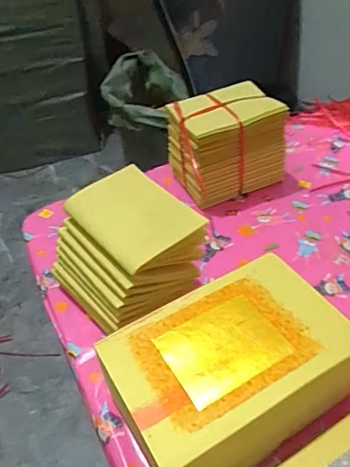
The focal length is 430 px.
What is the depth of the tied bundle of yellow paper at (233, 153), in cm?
72.2
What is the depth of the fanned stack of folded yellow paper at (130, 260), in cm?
54.9
